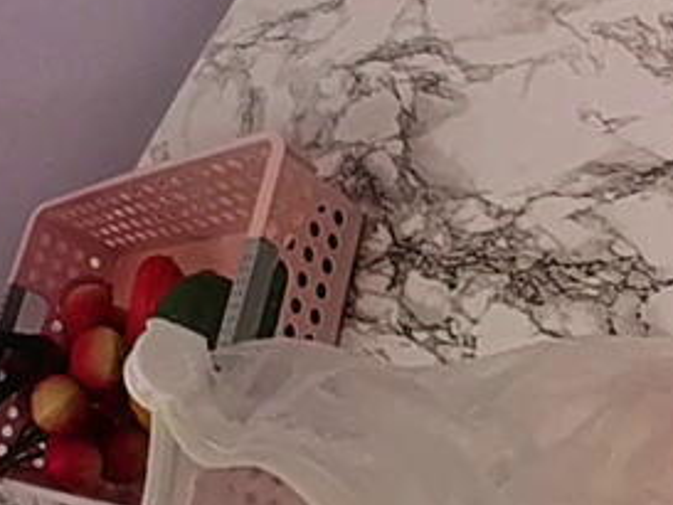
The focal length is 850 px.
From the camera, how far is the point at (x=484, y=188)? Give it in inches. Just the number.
17.4
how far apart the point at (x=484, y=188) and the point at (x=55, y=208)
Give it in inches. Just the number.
13.2
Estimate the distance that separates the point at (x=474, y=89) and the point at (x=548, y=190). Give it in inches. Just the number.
3.8
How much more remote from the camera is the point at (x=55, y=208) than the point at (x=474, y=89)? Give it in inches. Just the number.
5.4
